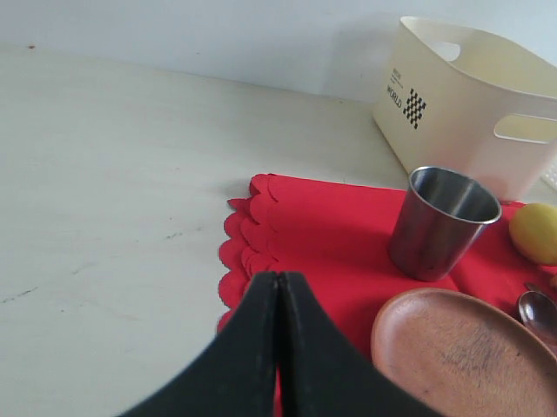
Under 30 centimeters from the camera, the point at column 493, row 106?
No.
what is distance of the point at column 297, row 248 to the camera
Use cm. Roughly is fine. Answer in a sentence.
It's 37 centimeters away.
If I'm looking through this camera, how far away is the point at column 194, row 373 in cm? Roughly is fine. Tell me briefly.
7 centimeters, roughly.
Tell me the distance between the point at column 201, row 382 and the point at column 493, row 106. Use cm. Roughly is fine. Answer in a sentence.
That's roughly 43 centimeters.
